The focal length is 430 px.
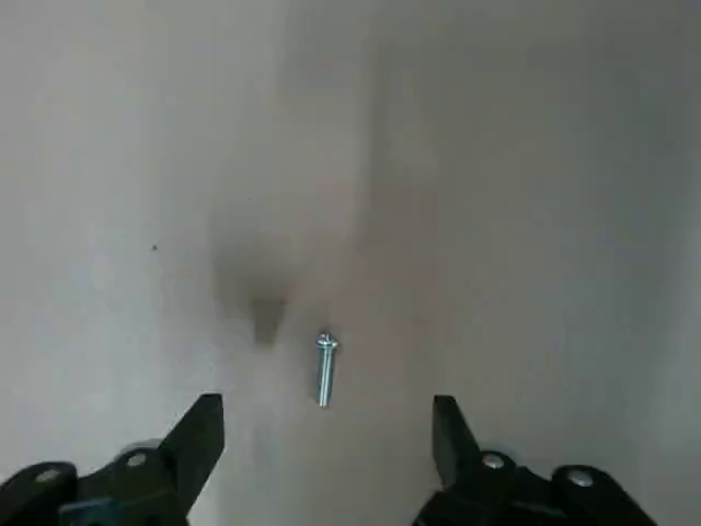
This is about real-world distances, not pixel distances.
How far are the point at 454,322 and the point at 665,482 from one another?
13.6cm

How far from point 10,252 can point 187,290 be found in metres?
0.073

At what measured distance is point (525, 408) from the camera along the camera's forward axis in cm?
19.4

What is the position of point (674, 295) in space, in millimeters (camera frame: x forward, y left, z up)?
(183, -140, -11)

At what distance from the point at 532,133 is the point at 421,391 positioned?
0.119 meters

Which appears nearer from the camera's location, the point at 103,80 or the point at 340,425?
the point at 103,80

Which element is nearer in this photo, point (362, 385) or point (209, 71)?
point (209, 71)

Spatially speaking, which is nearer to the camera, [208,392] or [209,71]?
[209,71]

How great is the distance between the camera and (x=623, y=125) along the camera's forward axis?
167mm

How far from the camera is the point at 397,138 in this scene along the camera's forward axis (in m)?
0.166

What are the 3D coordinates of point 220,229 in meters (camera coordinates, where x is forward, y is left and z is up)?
(0.173, 0.054, 0.016)

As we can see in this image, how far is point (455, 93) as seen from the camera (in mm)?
163

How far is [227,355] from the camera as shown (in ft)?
0.606

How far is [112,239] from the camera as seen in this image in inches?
6.79

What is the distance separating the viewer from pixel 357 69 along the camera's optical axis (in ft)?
0.527

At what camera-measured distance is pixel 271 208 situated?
171mm

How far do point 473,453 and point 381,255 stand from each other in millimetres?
90

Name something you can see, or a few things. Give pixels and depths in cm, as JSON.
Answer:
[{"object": "long screw", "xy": [325, 370], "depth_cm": 18.5}]
